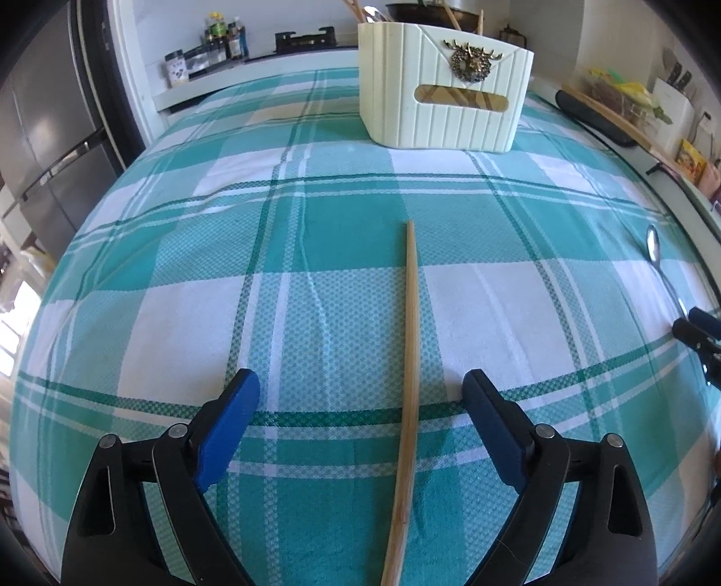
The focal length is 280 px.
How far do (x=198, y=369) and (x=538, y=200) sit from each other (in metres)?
0.272

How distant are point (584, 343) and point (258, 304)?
0.598 feet

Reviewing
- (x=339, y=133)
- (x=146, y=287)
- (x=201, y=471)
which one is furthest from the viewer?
(x=339, y=133)

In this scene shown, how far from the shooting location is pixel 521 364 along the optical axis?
11.6 centimetres

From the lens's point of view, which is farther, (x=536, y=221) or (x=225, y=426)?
(x=536, y=221)

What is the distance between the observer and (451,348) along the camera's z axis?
12.3cm

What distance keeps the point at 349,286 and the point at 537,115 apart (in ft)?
1.768

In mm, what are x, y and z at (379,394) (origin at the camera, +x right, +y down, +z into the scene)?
(9, 40, 112)

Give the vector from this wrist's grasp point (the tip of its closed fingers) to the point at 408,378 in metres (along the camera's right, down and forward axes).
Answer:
(0.022, 0.000, -0.016)

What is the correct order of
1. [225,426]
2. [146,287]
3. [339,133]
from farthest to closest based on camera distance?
1. [339,133]
2. [146,287]
3. [225,426]

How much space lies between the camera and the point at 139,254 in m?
0.164

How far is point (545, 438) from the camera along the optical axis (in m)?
0.062

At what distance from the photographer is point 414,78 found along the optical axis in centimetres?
17.3

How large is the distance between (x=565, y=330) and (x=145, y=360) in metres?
0.235

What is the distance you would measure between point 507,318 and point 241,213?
18.3cm

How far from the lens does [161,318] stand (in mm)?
133

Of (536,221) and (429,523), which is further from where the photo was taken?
(536,221)

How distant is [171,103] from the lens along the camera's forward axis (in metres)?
0.473

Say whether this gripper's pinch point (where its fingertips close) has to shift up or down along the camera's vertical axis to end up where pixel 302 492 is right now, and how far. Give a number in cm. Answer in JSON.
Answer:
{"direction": "down", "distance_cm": 4.1}

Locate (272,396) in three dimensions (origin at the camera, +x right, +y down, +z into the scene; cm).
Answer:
(-3.7, 4.3, 11.2)

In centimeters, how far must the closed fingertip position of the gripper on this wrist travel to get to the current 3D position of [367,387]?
1.7

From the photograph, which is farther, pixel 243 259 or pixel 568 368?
pixel 243 259

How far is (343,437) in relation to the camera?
10.2cm

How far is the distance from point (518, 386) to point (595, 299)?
0.095 metres

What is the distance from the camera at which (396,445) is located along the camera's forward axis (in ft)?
0.326

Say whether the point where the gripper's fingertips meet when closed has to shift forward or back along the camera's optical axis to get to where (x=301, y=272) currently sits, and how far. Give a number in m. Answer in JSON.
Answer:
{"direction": "forward", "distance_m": 0.019}

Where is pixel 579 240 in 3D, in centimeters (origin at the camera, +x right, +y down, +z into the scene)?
(17.6, -4.6, 16.6)
